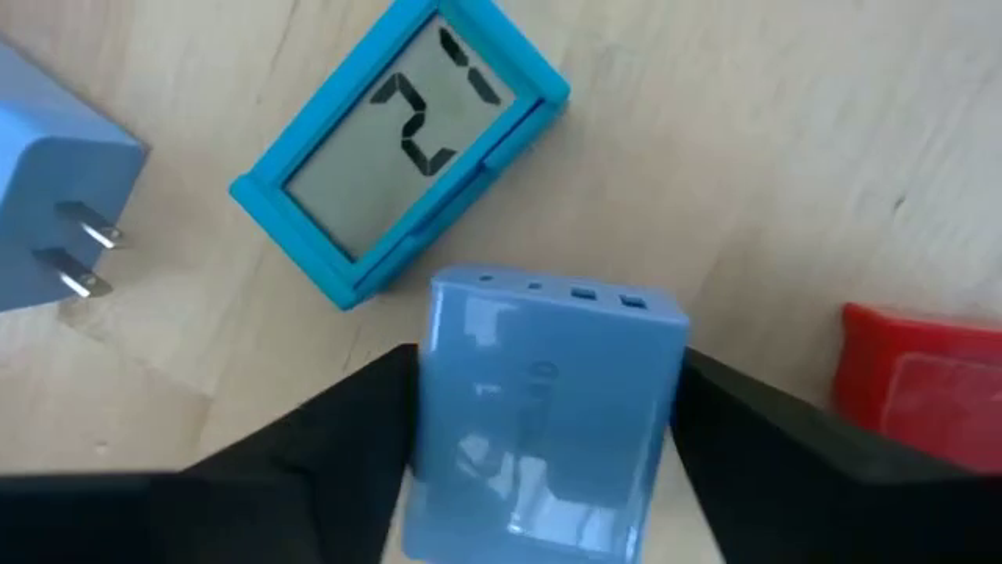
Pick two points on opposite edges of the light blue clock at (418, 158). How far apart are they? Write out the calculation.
Physical size ≈ 3.5 cm
Endpoints: (333, 73), (466, 206)
Apparent size = √((466 - 333)² + (206 - 73)²) = 188 px
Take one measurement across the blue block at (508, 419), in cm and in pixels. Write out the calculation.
Physical size ≈ 4.1 cm
Endpoints: (418, 410), (664, 437)
Apparent size = √((664 - 418)² + (437 - 410)²) = 247 px
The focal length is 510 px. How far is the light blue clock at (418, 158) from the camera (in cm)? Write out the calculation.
Distance = focal length · physical size / apparent size = 510 · 3.5 / 188 = 9.5 cm
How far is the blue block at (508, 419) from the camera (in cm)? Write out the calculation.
Distance = focal length · physical size / apparent size = 510 · 4.1 / 247 = 8.5 cm
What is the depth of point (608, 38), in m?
0.101
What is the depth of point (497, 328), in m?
0.083
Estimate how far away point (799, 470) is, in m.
0.064
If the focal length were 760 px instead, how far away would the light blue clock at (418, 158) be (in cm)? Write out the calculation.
Distance = focal length · physical size / apparent size = 760 · 3.5 / 188 = 14.1 cm
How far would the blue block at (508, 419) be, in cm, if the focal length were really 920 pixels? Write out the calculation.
Distance = focal length · physical size / apparent size = 920 · 4.1 / 247 = 15.3 cm
